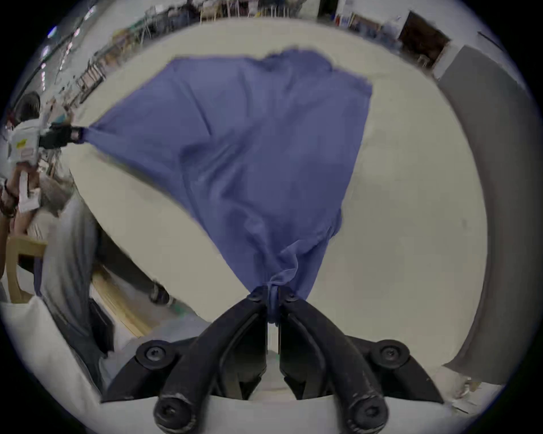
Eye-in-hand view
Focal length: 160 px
Operator: For this image, determine the depth of the surface at (278,142).
Robot: 15.4 cm.
Operator: Give the depth of the surface at (245,254) relative to the camera.
Robot: 14.5 cm.
Operator: At what distance from the camera does the surface at (225,219) appear?
Robot: 14.7 cm.
